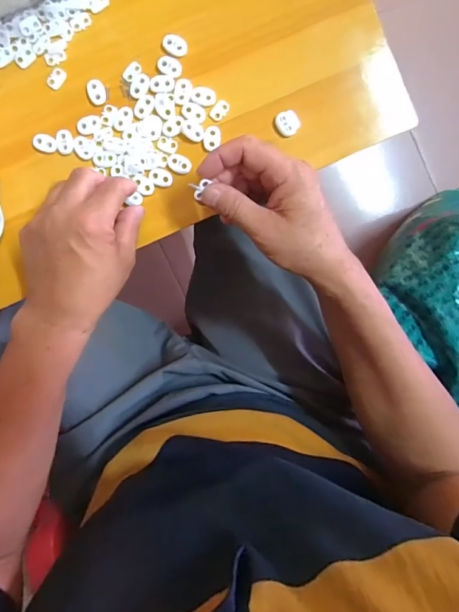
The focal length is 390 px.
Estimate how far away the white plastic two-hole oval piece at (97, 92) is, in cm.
36.4
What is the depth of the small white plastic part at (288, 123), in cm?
36.2
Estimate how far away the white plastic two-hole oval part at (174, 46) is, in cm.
35.9
